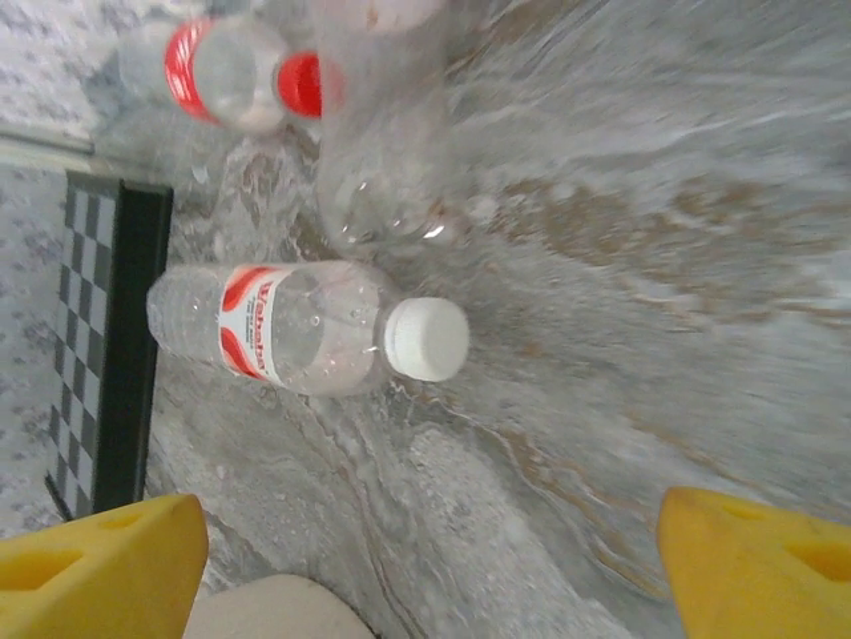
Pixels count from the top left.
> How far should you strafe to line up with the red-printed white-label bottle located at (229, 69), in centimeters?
left 10.9 cm
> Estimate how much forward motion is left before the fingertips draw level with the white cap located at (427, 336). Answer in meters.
0.101 m
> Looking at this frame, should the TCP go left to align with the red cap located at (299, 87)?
yes
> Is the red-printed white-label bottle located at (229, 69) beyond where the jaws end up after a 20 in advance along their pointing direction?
no
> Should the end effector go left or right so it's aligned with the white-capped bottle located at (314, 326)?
left
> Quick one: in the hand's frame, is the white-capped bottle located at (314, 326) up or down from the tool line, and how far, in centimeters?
down 2.5 cm
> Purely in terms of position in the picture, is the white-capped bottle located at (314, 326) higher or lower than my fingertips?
higher
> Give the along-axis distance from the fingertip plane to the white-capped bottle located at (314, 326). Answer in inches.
5.1 in
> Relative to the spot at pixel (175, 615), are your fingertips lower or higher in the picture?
higher
